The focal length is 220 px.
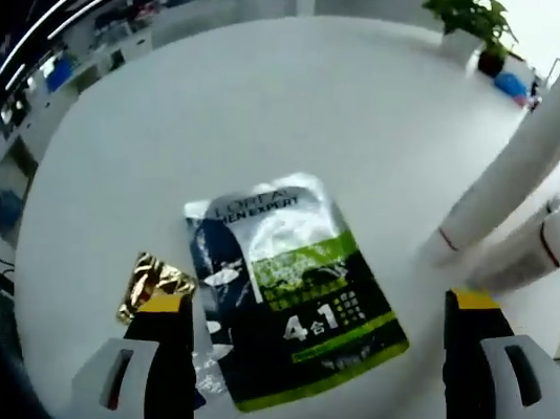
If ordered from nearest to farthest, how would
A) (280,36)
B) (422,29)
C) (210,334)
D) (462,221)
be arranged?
(462,221), (210,334), (280,36), (422,29)

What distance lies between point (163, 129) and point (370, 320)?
11.93 inches

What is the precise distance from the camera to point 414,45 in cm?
47.1

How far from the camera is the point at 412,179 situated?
0.588ft

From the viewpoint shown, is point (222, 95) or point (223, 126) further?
point (222, 95)

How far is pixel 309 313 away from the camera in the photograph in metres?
0.127

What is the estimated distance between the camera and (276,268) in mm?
145

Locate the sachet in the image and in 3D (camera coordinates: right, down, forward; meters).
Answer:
(286,283), at (0.004, 0.048, 0.139)

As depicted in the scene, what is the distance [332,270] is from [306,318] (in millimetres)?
37

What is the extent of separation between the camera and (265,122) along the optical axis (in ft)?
0.772

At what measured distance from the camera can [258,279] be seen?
14.2cm

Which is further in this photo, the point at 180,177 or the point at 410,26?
the point at 410,26

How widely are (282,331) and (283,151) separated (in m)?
0.155

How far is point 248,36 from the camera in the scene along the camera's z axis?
0.484 metres

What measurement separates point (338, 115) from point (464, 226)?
0.188 metres

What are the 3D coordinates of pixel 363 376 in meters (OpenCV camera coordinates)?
(0.047, 0.105, 0.102)

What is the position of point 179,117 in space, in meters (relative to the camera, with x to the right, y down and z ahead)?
(-0.139, -0.119, 0.260)

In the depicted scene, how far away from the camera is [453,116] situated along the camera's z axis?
0.784ft
